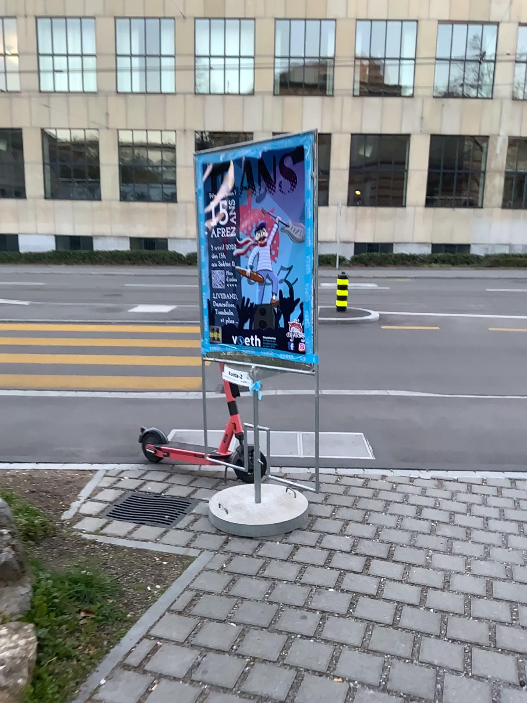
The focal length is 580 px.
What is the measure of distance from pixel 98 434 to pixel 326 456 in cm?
182

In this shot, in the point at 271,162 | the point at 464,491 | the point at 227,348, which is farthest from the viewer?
the point at 464,491

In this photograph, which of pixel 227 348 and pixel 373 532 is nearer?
pixel 373 532

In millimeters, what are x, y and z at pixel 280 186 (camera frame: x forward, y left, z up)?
(3225, -97, 869)

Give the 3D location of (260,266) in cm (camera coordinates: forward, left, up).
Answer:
(339, 1, 45)

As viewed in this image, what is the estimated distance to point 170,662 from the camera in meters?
2.24

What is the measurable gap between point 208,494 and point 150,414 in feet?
3.35

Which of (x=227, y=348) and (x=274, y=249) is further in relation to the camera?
(x=227, y=348)

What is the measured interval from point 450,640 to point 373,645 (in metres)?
0.33

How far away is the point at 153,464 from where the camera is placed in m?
4.54

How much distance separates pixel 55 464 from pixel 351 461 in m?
2.31

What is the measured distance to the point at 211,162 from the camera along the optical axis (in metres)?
3.55

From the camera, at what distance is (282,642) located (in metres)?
2.35

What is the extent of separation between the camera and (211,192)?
357cm

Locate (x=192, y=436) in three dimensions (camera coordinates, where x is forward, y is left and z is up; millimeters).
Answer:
(4637, 559, -739)

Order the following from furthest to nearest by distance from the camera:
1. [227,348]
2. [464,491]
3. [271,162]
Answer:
1. [464,491]
2. [227,348]
3. [271,162]

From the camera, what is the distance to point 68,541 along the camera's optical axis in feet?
10.5

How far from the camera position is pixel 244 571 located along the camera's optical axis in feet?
9.57

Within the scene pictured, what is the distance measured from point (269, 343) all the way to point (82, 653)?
6.02ft

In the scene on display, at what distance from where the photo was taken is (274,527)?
334 cm

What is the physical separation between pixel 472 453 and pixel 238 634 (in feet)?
9.96

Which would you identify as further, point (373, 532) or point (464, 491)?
point (464, 491)

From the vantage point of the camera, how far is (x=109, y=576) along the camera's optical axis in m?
2.86
